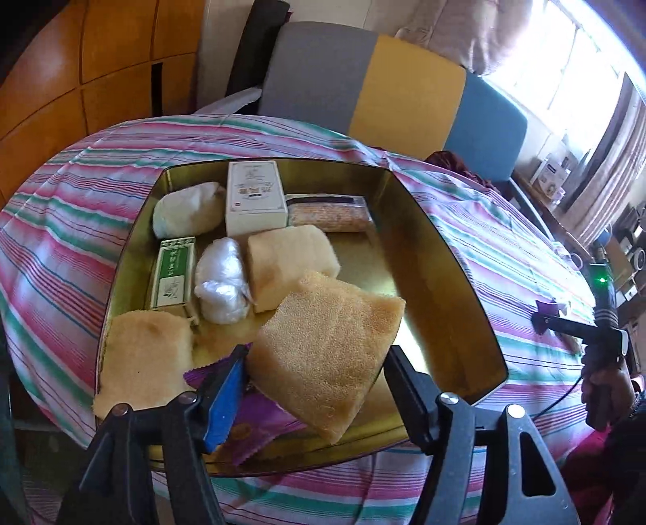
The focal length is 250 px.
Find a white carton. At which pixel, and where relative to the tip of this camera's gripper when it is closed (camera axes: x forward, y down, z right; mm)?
(254, 198), offset (70, -106, -54)

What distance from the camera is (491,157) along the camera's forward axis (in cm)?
76.0

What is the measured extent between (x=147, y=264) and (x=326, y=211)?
184 mm

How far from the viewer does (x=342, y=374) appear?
97 millimetres

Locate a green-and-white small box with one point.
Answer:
(173,273)

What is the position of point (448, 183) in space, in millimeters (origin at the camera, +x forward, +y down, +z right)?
(414, -193, 259)

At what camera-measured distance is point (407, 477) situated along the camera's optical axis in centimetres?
13.1

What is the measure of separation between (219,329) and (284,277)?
64 millimetres

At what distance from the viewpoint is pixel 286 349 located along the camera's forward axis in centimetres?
10.3

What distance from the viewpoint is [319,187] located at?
0.29 meters

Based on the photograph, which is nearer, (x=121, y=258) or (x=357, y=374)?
(x=357, y=374)

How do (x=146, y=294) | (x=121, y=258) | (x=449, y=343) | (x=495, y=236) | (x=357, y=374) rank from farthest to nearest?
(x=495, y=236), (x=449, y=343), (x=146, y=294), (x=121, y=258), (x=357, y=374)

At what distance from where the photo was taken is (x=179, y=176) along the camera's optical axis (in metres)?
0.23

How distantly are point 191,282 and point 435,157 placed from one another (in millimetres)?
742

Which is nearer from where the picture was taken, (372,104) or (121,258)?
(121,258)

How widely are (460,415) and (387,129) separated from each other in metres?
0.98

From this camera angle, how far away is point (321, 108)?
779 millimetres

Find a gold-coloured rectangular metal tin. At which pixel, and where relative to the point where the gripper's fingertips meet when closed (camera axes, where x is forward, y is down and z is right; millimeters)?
[439,259], offset (90, -57, 119)

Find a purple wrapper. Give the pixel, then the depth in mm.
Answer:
(258, 420), 116 mm

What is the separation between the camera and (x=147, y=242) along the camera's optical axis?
183 mm

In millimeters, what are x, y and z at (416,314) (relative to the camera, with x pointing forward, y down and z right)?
(223, 32, 95)
